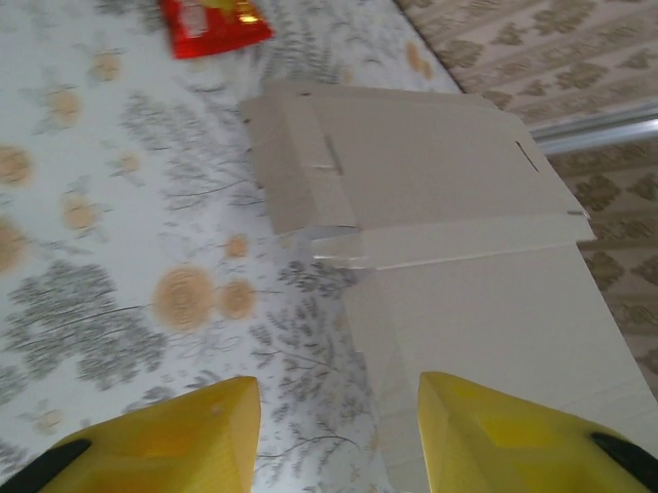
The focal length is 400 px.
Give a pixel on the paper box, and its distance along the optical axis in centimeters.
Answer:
(483, 329), 25.3 centimeters

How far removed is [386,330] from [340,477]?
21.8 cm

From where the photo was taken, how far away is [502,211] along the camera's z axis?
0.30m

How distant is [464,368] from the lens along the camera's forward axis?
23.6cm

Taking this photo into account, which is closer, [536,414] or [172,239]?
[536,414]

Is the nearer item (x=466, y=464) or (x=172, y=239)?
(x=466, y=464)

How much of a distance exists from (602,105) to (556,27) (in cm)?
23.0

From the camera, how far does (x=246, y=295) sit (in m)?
0.30

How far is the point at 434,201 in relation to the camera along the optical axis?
278mm

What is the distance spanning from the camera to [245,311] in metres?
0.29

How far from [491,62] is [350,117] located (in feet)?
1.37

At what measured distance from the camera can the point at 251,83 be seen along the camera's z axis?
0.31 m

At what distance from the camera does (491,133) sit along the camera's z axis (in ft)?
1.18

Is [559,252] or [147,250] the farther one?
[559,252]

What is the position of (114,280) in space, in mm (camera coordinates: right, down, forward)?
(-123, 19, 225)

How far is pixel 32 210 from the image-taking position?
7.72 inches

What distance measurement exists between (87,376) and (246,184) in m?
0.16

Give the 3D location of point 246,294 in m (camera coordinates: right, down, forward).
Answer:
(-0.064, 0.035, 0.296)
